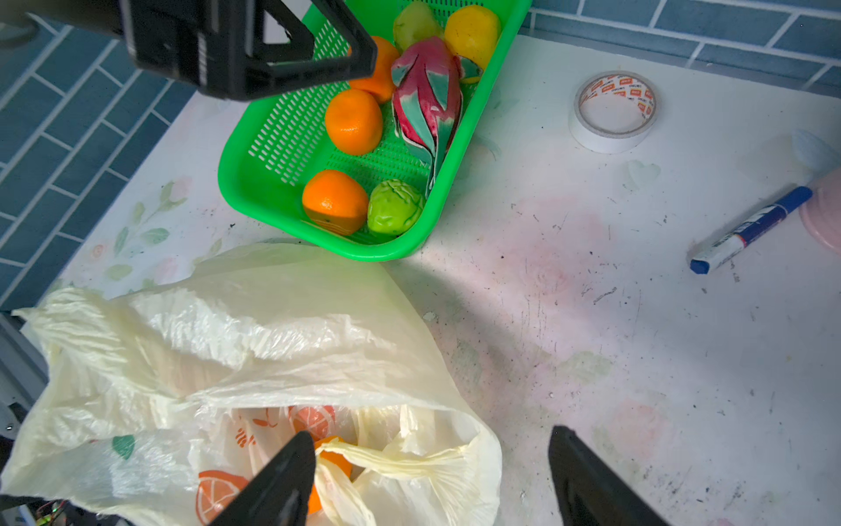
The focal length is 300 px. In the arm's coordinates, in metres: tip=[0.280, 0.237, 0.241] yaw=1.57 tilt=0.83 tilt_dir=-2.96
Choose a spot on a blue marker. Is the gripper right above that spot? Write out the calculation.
Blue marker: pixel (772, 214)
Going straight down, the gripper lands at: (458, 414)
Gap right in the picture ≈ 0.307 m
Gap up in the picture ≈ 0.166 m
Picture right, in the arm's axes = (cos(yaw), sin(yaw)) = (cos(1.57), sin(1.57)) = (0.001, 1.000)
Picture up, in the arm's axes = (-sin(yaw), cos(yaw)) = (-1.000, 0.001)
Move = gap right * picture right + gap up * picture up = 0.307 * (0.001, 1.000) + 0.166 * (-1.000, 0.001) = (-0.166, 0.307) m
New position = tip + move = (0.280, 0.237) + (-0.166, 0.307) = (0.114, 0.544) m
Length of the move = sqrt((-0.166)^2 + 0.307^2) = 0.349 m
Lined up (within 0.02 m)? 0.349 >= 0.02, so no
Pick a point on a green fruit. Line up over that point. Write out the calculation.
Green fruit: pixel (395, 205)
Going straight down, the gripper lands at: (458, 414)
Gap right in the picture ≈ -0.059 m
Gap up in the picture ≈ 0.181 m
Picture right, in the arm's axes = (cos(yaw), sin(yaw)) = (cos(1.57), sin(1.57)) = (0.001, 1.000)
Picture up, in the arm's axes = (-sin(yaw), cos(yaw)) = (-1.000, 0.001)
Move = gap right * picture right + gap up * picture up = -0.059 * (0.001, 1.000) + 0.181 * (-1.000, 0.001) = (-0.181, -0.059) m
New position = tip + move = (0.280, 0.237) + (-0.181, -0.059) = (0.099, 0.178) m
Length of the move = sqrt((-0.181)^2 + (-0.059)^2) = 0.190 m
Already lined up (within 0.02 m)? 0.190 >= 0.02, so no
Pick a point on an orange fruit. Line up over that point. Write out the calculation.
Orange fruit: pixel (351, 117)
Going straight down, the gripper lands at: (458, 414)
Gap right in the picture ≈ -0.123 m
Gap up in the picture ≈ 0.314 m
Picture right, in the arm's axes = (cos(yaw), sin(yaw)) = (cos(1.57), sin(1.57)) = (0.001, 1.000)
Picture up, in the arm's axes = (-sin(yaw), cos(yaw)) = (-1.000, 0.001)
Move = gap right * picture right + gap up * picture up = -0.123 * (0.001, 1.000) + 0.314 * (-1.000, 0.001) = (-0.314, -0.123) m
New position = tip + move = (0.280, 0.237) + (-0.314, -0.123) = (-0.034, 0.114) m
Length of the move = sqrt((-0.314)^2 + (-0.123)^2) = 0.337 m
Already lined up (within 0.02 m)? 0.337 >= 0.02, so no
